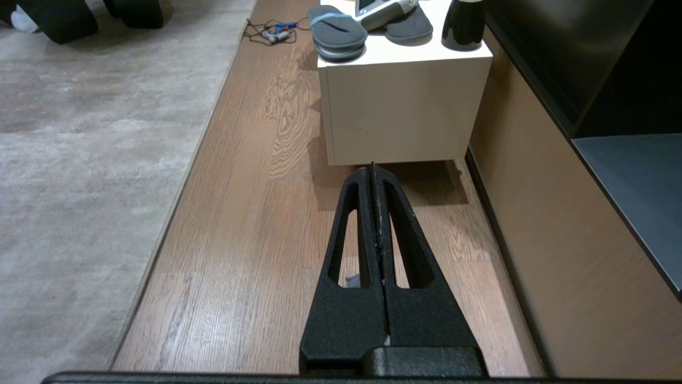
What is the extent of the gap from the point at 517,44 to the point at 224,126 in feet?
3.200

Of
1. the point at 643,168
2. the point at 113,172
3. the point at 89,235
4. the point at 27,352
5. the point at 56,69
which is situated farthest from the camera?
the point at 56,69

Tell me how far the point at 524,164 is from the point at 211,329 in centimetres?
78.6

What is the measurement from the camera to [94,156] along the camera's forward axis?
119.1cm

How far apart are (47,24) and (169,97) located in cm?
92.3

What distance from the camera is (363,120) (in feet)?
2.799

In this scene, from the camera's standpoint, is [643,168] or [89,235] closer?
[643,168]

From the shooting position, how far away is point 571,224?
591 millimetres

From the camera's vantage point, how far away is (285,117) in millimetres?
1297

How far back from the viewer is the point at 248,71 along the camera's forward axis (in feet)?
5.061

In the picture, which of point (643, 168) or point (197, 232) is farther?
point (197, 232)

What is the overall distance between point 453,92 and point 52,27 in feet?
6.679

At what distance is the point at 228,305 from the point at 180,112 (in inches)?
33.94

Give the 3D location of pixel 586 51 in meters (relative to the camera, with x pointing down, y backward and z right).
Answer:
(-0.232, -0.582, 0.419)

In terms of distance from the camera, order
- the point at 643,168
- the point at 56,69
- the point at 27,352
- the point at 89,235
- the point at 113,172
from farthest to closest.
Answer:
the point at 56,69 > the point at 113,172 > the point at 89,235 > the point at 27,352 > the point at 643,168

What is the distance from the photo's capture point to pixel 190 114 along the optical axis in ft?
4.360

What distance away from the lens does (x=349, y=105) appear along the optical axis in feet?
2.695

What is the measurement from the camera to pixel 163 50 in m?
1.708

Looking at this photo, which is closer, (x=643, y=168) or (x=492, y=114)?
(x=643, y=168)

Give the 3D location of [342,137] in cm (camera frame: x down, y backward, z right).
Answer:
(-13.1, -89.0, 0.4)

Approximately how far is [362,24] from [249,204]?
0.574 m

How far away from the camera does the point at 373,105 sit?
82.3cm

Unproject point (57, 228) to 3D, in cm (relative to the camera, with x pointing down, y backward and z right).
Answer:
(11.9, -98.3, -81.9)
